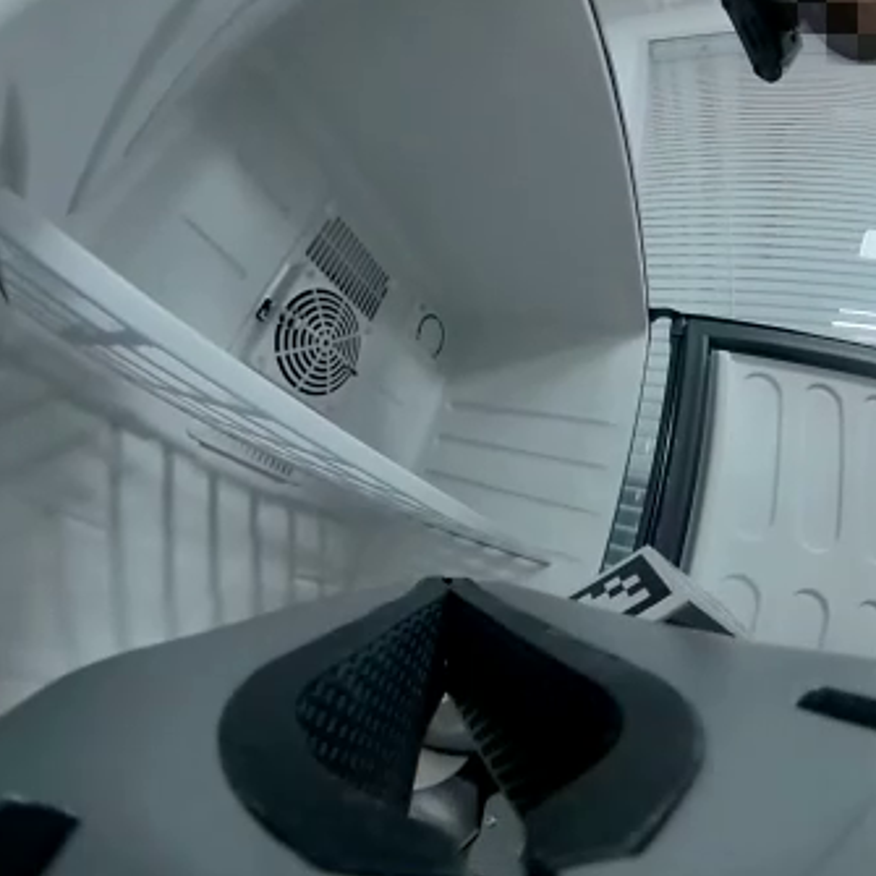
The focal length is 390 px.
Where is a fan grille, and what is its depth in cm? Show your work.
Position in the image: (317, 328)
Opposite edges: (317, 288), (317, 396)
Size in the image = 396 - 288 = 108 px
Physical size ≈ 8.1 cm
Depth = focal length * physical size / size in the image = 390 * 8.1 / 108 = 29.2 cm
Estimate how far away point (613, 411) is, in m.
0.343
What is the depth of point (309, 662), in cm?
6.2
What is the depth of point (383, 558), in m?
0.369
